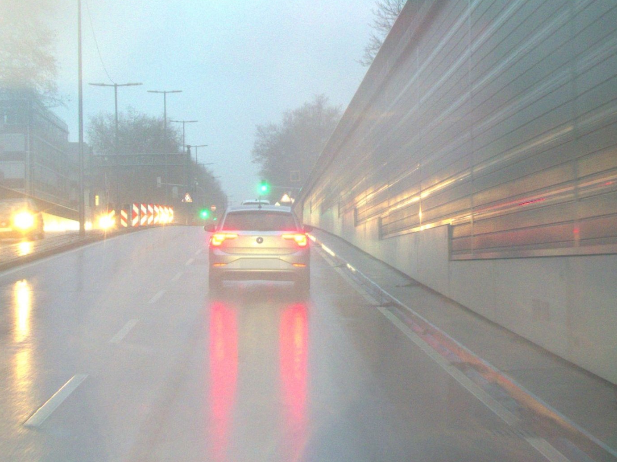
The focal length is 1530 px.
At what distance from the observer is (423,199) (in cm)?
2646

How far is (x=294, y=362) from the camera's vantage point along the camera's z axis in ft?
80.0

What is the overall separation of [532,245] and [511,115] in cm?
176

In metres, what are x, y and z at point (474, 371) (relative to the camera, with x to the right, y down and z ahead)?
(1.52, 1.28, 14.11)

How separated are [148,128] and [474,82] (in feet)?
157

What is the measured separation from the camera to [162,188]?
7615 centimetres

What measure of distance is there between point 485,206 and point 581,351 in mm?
6061

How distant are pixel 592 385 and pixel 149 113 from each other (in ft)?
182

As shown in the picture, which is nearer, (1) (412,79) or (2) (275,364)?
(2) (275,364)

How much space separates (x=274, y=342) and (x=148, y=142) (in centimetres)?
4293

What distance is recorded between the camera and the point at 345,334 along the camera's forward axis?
24.3 m

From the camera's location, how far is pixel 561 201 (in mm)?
13883

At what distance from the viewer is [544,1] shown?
48.5 ft

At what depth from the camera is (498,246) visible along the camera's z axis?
58.5ft

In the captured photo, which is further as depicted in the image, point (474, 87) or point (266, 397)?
point (266, 397)

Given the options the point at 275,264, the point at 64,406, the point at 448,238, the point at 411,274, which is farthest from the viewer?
the point at 411,274

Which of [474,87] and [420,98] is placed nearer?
[474,87]

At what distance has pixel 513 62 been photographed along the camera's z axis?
16458 millimetres

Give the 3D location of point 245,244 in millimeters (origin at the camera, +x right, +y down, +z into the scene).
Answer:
(-1013, 214, 24386)

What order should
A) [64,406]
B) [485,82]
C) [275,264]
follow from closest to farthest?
[64,406]
[485,82]
[275,264]

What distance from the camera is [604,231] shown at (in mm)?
12065

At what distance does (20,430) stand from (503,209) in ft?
27.0

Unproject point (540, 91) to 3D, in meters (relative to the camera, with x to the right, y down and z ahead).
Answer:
(2.25, -1.35, 14.86)
